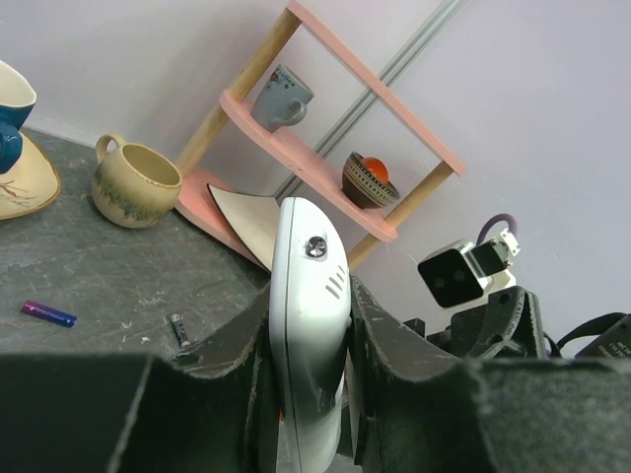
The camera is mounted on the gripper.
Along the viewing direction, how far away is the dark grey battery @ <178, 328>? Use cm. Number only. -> 44.1
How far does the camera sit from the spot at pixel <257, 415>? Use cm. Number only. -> 8.0
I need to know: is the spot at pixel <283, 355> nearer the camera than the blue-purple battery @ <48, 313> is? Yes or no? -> yes
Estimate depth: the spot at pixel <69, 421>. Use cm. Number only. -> 3.1
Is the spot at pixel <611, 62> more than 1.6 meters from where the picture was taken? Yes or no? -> no
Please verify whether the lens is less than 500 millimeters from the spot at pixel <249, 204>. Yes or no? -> no
